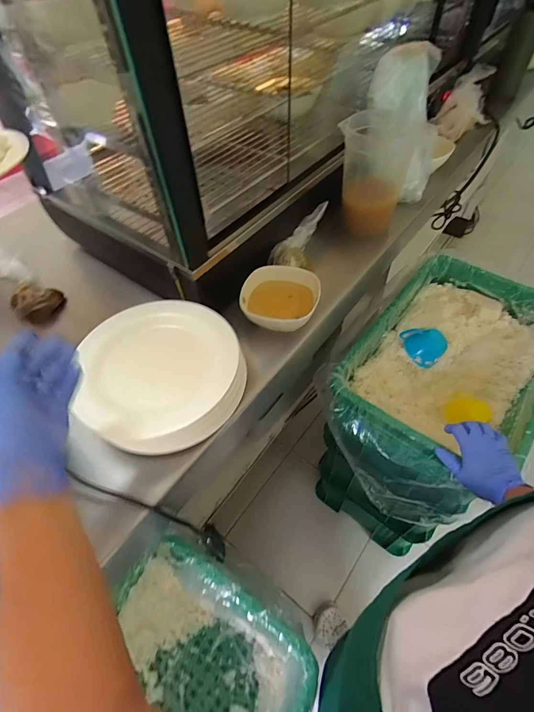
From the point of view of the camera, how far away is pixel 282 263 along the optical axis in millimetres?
692

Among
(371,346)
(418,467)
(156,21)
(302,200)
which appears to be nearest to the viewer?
(156,21)

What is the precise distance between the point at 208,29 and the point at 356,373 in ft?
2.333

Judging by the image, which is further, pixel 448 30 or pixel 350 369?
pixel 448 30

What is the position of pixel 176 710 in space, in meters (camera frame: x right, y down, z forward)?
(-0.158, 0.622, 0.640)

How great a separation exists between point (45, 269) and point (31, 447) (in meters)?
0.696

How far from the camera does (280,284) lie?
2.229 feet

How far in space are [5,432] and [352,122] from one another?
2.607 ft

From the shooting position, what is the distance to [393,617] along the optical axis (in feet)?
0.777

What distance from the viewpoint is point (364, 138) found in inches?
25.63

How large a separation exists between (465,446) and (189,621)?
23.79 inches

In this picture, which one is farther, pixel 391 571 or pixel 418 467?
pixel 391 571

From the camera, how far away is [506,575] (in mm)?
225

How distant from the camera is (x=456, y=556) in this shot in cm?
29.3

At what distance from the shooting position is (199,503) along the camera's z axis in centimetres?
90.5

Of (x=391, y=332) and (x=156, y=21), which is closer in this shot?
(x=156, y=21)

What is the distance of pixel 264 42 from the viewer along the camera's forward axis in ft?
2.009

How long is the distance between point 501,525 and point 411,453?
15.01 inches

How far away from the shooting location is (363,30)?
90.1cm

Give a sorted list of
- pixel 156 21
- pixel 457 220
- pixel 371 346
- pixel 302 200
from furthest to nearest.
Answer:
pixel 457 220, pixel 371 346, pixel 302 200, pixel 156 21

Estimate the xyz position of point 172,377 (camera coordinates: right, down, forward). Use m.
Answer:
(-0.142, 0.032, 0.550)

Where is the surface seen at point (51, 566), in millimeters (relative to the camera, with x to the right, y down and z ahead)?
(-164, 160, 277)

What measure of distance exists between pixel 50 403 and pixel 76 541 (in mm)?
146
